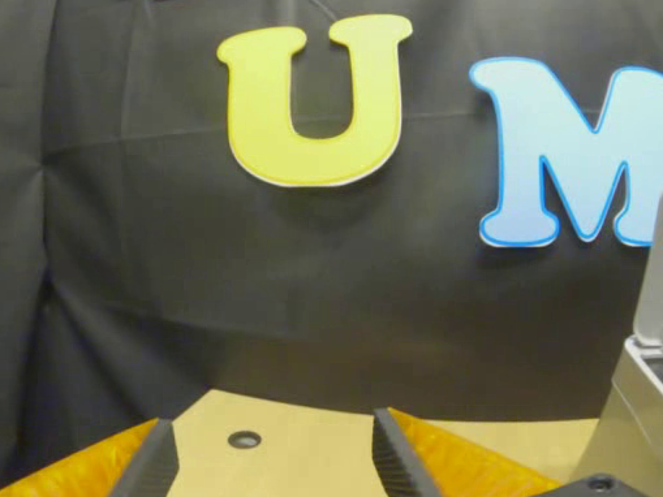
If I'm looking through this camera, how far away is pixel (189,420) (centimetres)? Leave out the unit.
67.6
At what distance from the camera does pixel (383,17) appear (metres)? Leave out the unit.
0.587
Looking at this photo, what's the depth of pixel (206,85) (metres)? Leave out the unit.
0.676
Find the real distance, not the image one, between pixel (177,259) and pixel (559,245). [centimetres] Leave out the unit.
67.4
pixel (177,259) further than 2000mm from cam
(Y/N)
N
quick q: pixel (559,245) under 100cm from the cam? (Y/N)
Y
